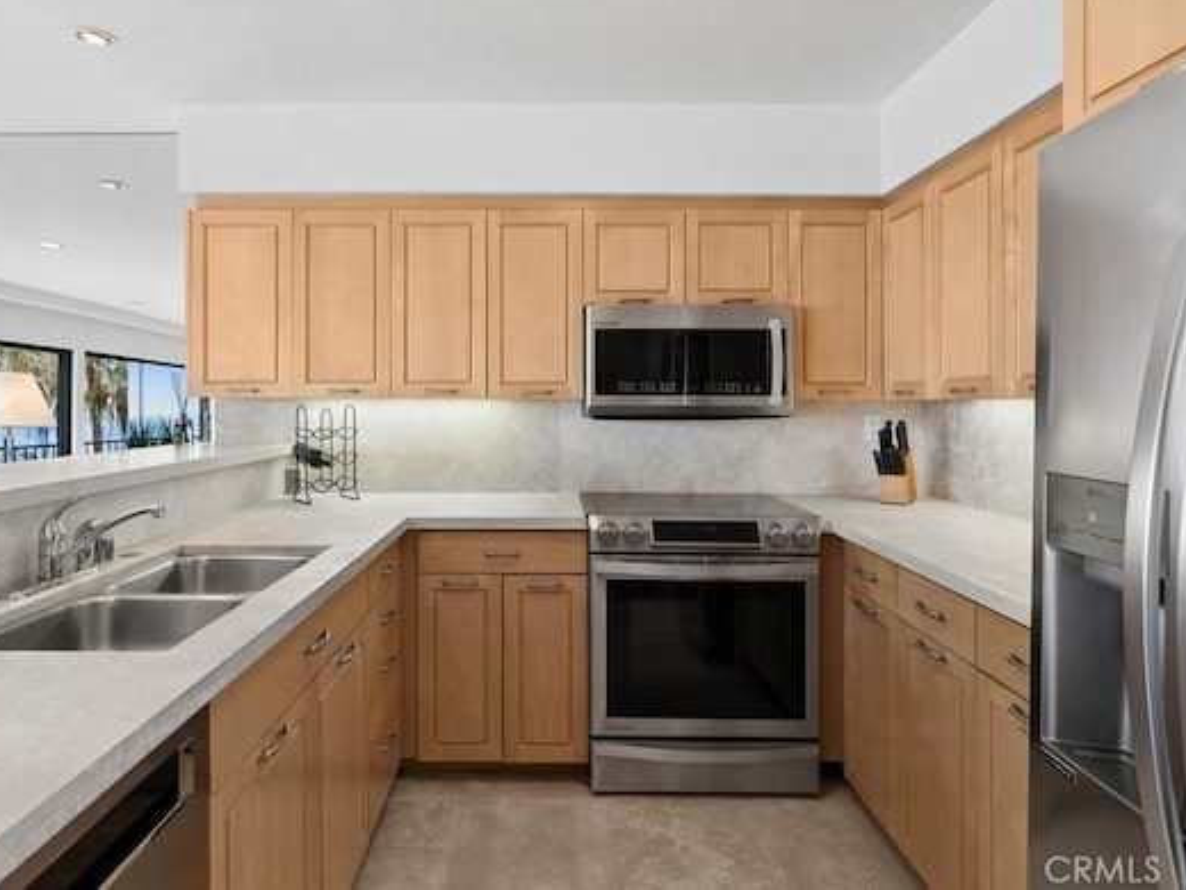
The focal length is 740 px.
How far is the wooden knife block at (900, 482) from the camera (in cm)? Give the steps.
Opposite edges: (905, 453), (905, 504)
True size ≈ 20.7 cm
Apparent size = 504 − 453 = 51 px
Depth = focal length × true size ÷ apparent size = 740 × 20.7 ÷ 51 = 300.4 cm
